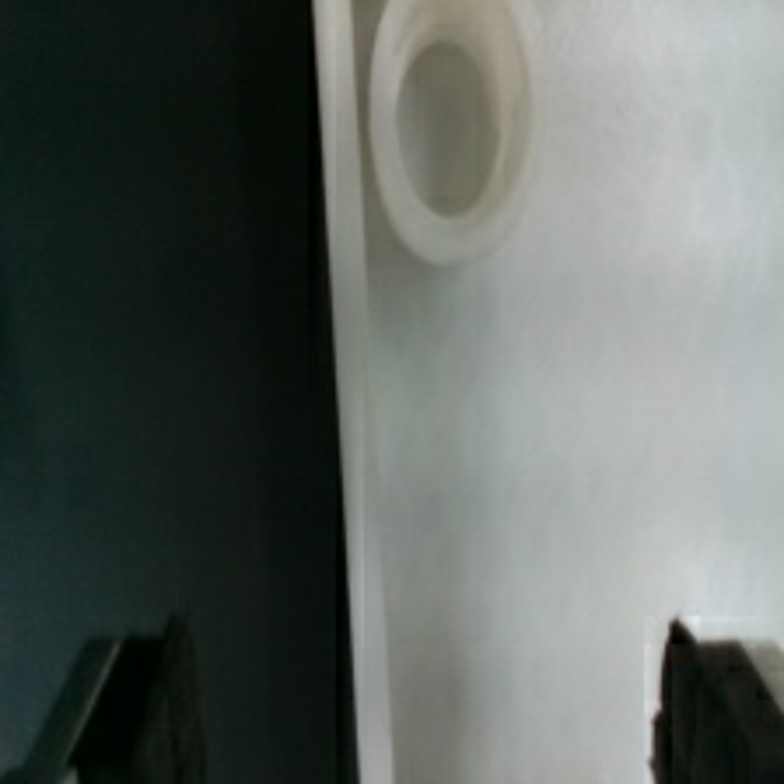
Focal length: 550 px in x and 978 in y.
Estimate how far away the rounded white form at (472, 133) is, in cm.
10.4
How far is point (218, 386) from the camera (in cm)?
13.1
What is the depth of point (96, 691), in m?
0.073
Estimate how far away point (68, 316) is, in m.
0.129
